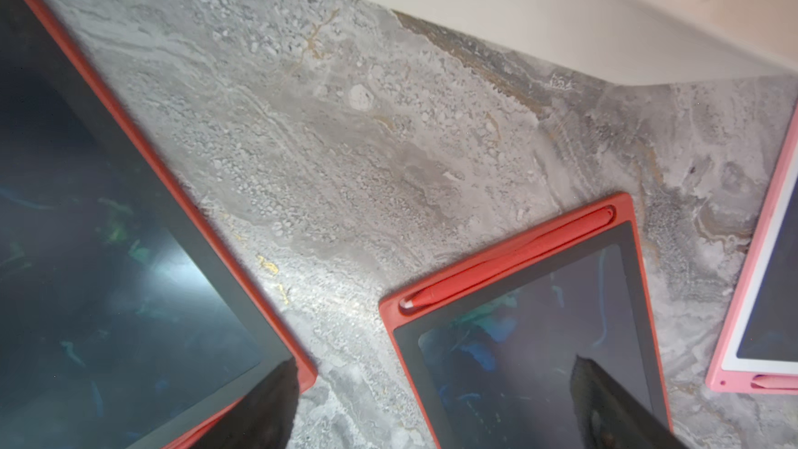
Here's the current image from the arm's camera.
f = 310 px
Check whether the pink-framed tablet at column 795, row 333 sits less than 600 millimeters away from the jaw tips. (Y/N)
Y.
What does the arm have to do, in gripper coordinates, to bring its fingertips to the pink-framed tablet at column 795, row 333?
Right by 245 millimeters / down by 78 millimeters / forward by 89 millimeters.
